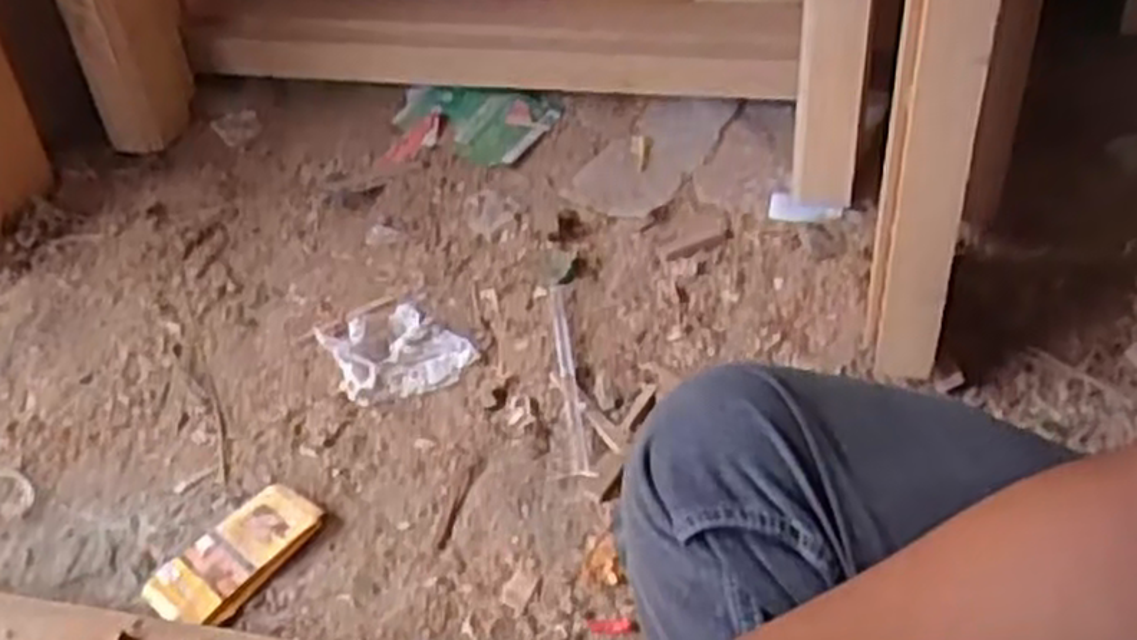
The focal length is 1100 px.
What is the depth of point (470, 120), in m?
1.09
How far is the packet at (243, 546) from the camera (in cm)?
78.4
